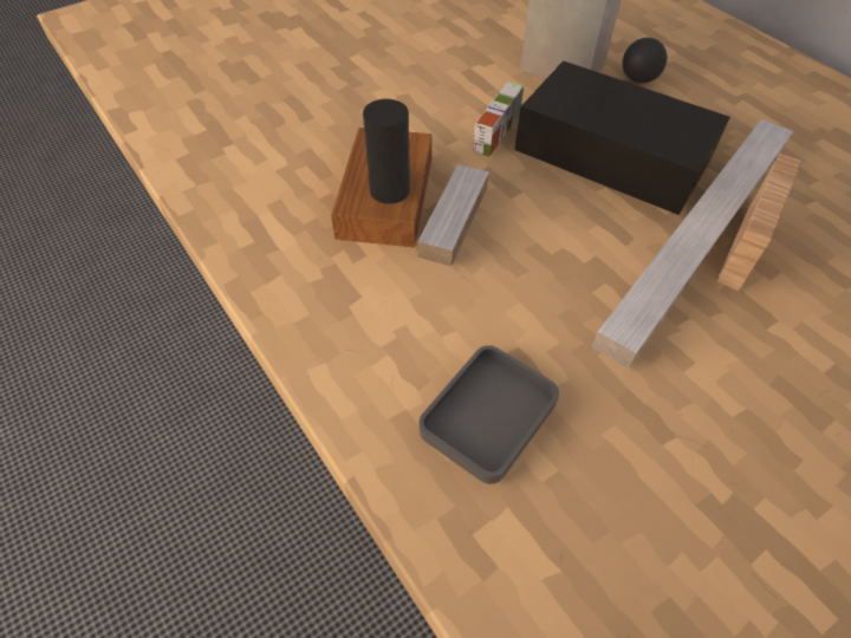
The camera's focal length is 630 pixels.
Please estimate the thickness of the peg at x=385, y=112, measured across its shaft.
Approximately 31 mm

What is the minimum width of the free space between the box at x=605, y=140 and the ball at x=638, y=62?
Approximately 61 mm

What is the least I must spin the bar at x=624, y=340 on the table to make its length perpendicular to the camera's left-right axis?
Approximately 38 deg

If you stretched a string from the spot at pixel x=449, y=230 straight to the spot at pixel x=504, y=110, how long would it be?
Approximately 137 mm

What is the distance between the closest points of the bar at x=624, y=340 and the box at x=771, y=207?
Approximately 4 mm

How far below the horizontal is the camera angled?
Approximately 53 deg

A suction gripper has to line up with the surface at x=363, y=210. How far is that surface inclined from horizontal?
Approximately 1 deg

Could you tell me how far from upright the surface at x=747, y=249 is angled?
Approximately 0 deg

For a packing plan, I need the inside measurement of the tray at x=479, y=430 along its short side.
Approximately 54 mm

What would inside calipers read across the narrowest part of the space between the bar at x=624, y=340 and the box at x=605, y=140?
Approximately 8 mm

